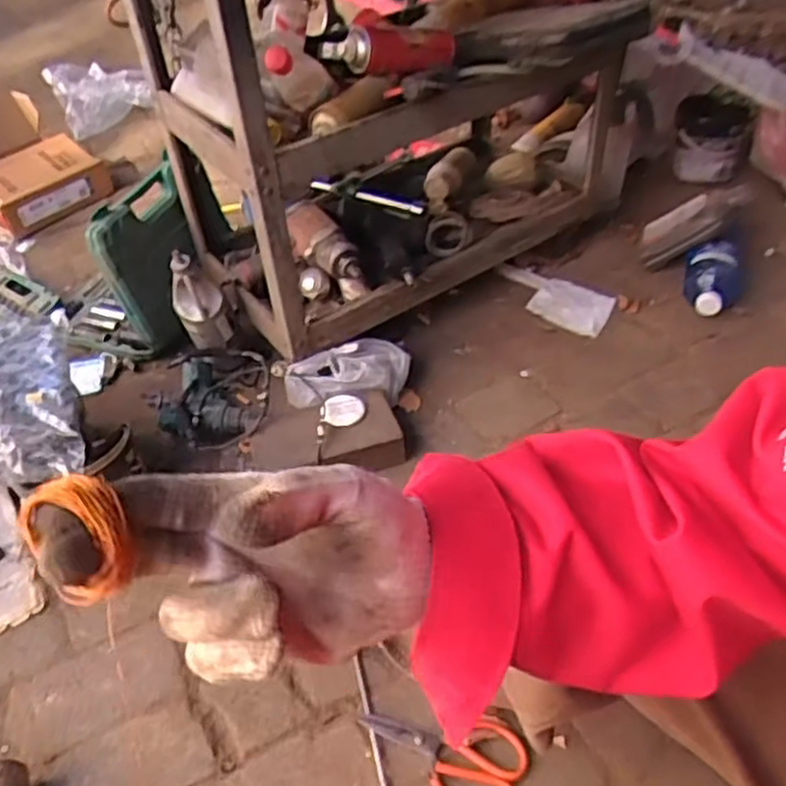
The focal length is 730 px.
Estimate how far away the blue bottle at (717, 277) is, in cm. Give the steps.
Edge pixels: (714, 239), (714, 316)
Physical size ≈ 14.2 cm
Size in the image = 316 - 239 = 77 px
Depth = focal length * physical size / size in the image = 730 * 14.2 / 77 = 134.6 cm
